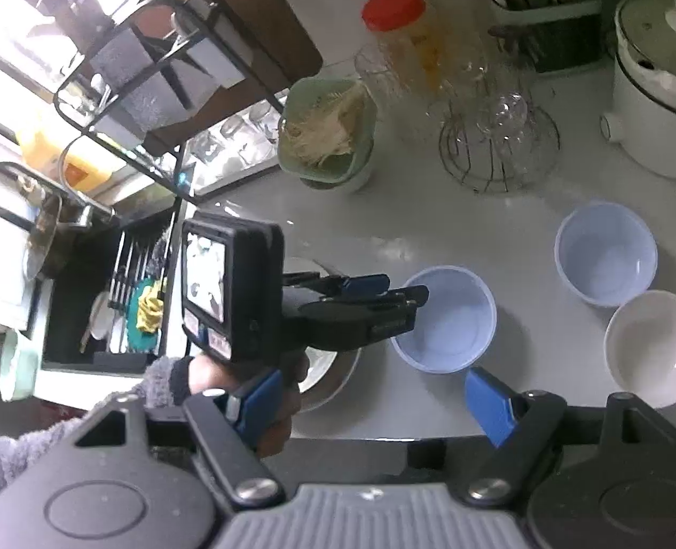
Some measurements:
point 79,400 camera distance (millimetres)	675
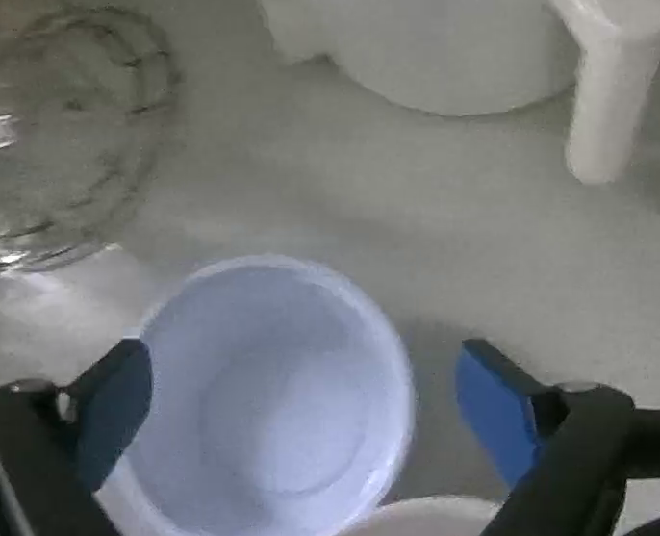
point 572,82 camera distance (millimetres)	308
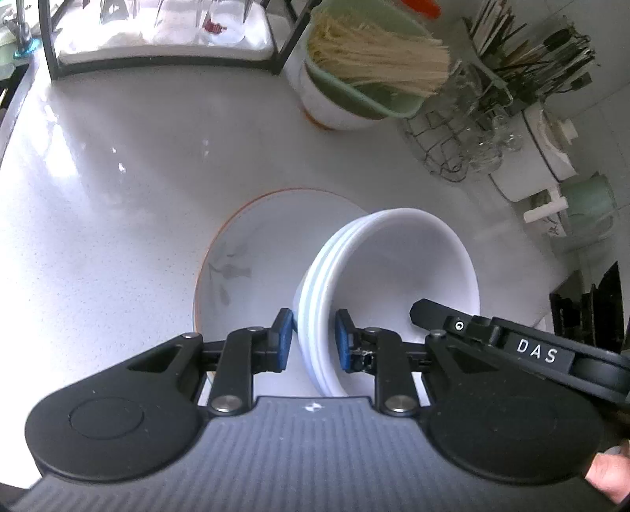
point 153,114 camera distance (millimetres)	240
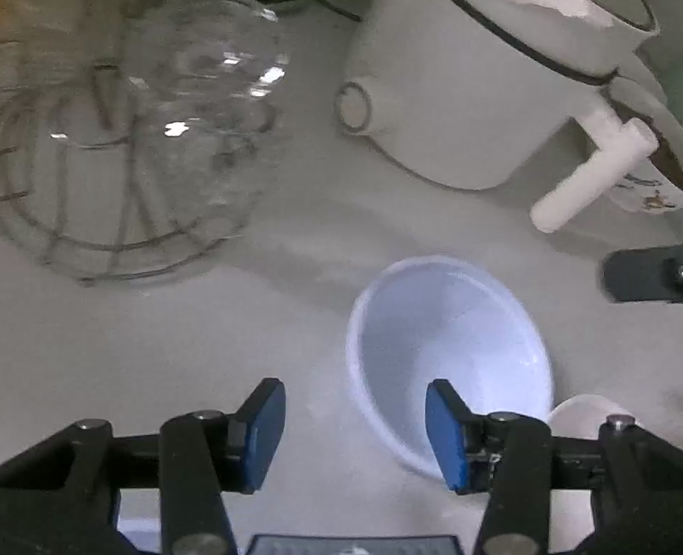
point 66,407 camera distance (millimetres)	217
